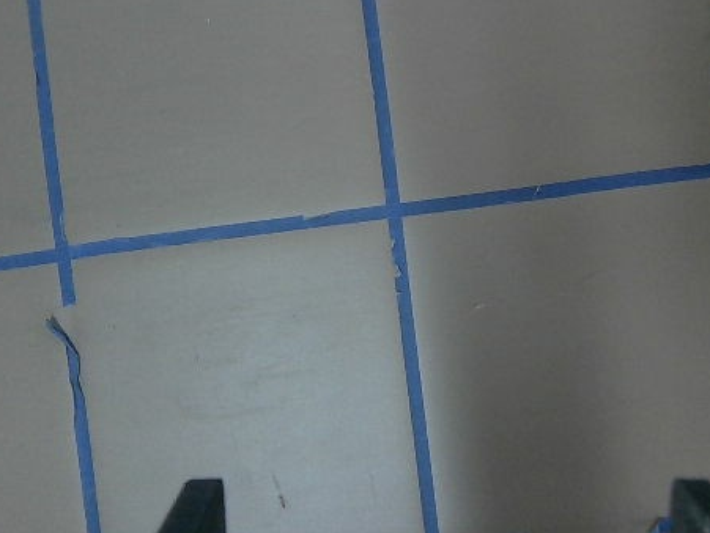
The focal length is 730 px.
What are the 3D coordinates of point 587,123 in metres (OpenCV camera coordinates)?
(0.161, -0.099, 0.494)

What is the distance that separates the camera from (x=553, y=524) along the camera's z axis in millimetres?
507

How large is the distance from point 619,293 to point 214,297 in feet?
0.93

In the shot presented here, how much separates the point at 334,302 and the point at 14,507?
10.82 inches

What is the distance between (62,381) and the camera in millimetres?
536

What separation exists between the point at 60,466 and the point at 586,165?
1.407 ft

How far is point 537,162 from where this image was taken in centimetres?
49.8

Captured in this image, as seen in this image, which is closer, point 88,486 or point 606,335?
point 606,335

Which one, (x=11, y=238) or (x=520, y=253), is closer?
(x=520, y=253)

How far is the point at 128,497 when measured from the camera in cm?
53.5

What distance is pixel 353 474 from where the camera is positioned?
1.702ft

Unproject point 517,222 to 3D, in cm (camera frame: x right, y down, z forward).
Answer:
(11.2, -3.1, 50.1)

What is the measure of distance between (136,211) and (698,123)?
39.7 centimetres

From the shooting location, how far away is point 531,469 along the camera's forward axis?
0.51m

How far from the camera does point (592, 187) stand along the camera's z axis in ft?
1.62

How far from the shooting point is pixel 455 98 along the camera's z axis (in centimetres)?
50.1

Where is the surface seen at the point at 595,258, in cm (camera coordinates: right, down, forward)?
(16.6, -0.5, 49.7)

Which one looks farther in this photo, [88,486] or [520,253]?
[88,486]

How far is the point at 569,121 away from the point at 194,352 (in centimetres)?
30.9

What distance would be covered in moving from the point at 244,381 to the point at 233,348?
2.5 centimetres

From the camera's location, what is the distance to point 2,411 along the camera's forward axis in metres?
0.54
